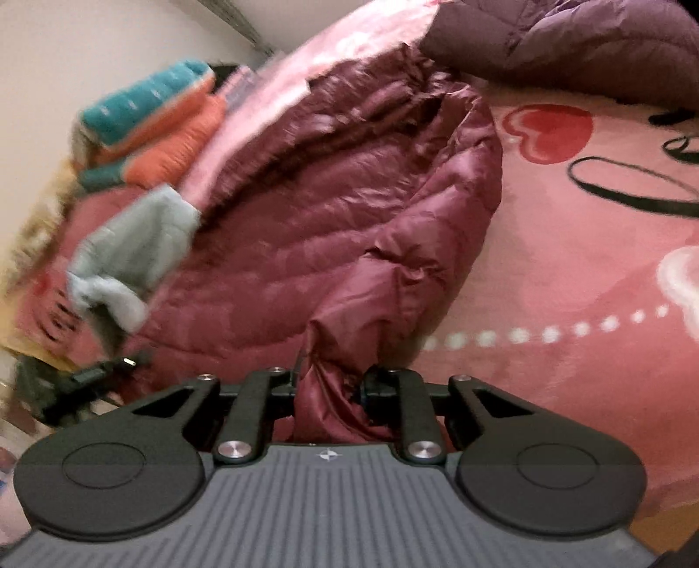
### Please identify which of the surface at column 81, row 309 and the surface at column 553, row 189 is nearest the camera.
The surface at column 553, row 189

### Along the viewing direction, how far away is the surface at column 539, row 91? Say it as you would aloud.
Twenty-three centimetres

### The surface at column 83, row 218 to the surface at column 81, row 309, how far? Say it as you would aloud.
Fifty-two centimetres

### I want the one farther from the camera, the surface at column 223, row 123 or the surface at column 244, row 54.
The surface at column 244, row 54

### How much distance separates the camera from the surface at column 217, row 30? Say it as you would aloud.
One hundred eighty-four centimetres

